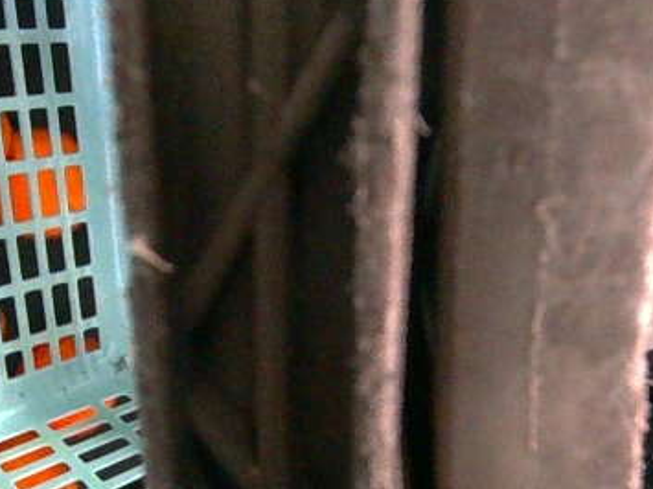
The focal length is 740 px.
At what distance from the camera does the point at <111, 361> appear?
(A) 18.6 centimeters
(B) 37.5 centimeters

B

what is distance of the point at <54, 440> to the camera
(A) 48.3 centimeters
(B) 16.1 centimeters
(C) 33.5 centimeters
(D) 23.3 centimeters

C

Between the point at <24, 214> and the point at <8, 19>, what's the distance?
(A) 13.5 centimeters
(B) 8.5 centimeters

B

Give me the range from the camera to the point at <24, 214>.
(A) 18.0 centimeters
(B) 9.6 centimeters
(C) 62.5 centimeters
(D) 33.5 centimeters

D

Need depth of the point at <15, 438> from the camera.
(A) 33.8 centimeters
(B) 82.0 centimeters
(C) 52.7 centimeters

A

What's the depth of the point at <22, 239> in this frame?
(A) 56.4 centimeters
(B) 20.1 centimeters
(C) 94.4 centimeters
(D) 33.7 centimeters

D

